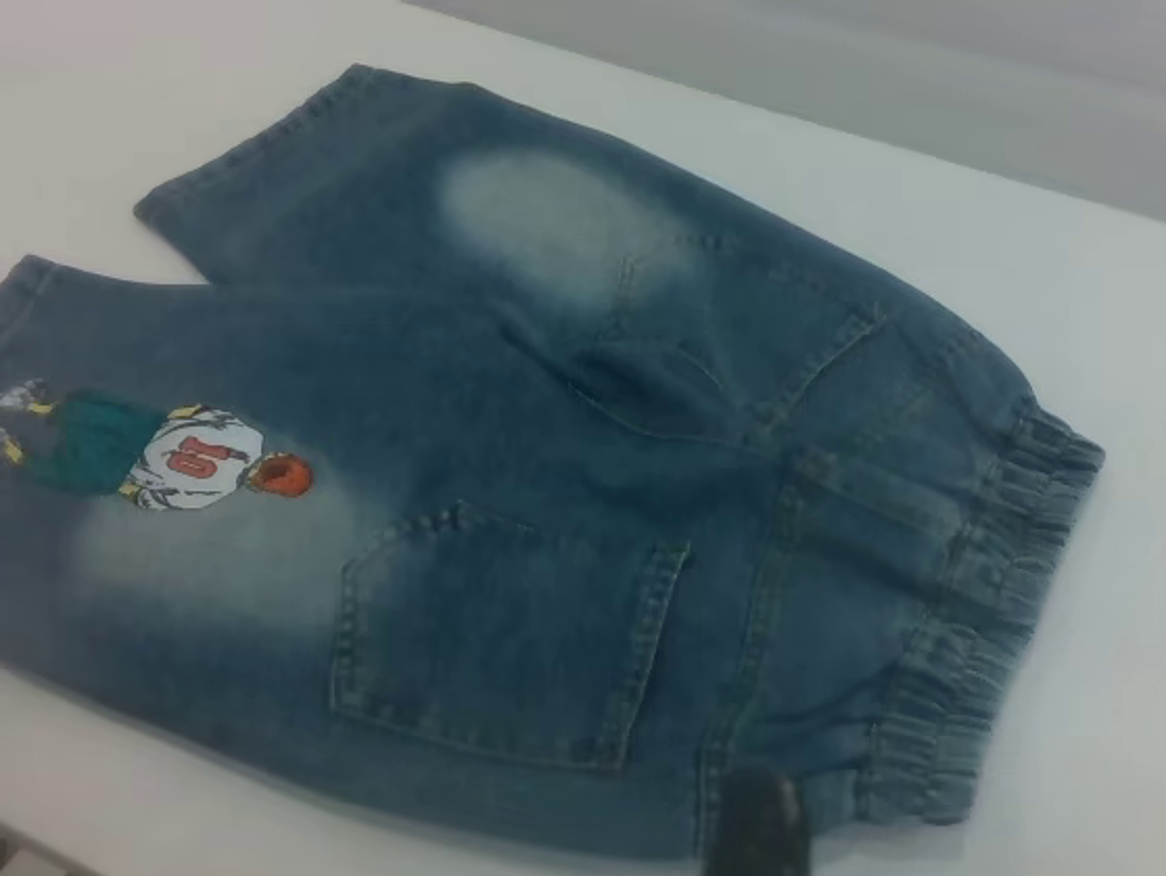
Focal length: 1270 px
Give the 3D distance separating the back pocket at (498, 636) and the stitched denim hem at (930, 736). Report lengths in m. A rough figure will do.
They're about 0.17 m apart.
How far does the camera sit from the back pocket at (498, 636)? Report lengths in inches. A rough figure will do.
Maybe 19 in.
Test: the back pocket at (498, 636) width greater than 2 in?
yes
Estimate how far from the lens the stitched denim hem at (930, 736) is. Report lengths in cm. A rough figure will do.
The camera is 47 cm from the stitched denim hem at (930, 736).
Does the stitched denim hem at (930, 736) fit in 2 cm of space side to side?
no
